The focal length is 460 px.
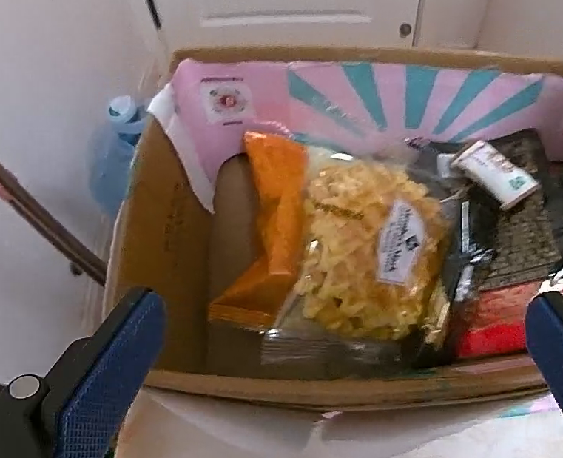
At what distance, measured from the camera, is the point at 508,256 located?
21.8 centimetres

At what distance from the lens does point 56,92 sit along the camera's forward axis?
2.863 ft

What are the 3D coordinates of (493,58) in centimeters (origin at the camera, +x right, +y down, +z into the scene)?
(11.0, -8.8, 20.8)

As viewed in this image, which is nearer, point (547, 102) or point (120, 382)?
point (120, 382)

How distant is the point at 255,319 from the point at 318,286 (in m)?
0.047

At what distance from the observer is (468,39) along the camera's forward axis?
1.216m

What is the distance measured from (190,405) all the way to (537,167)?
22.1 cm

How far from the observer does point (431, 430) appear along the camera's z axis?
0.149 metres

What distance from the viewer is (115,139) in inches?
33.66

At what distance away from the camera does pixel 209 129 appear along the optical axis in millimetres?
262

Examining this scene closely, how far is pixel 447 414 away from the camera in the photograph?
0.152 meters

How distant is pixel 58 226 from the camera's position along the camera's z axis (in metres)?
0.492

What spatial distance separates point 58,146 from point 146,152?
2.737 ft

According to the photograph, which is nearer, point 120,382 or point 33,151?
point 120,382

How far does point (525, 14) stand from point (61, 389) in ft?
3.611

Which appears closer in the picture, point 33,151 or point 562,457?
point 562,457

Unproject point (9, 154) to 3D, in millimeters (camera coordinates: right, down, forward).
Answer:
(-513, -119, 735)

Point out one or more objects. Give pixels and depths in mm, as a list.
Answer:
- yellow snack bag (370, 258): 198 mm
- cardboard box (170, 203): 221 mm
- small white snack packet (497, 177): 231 mm
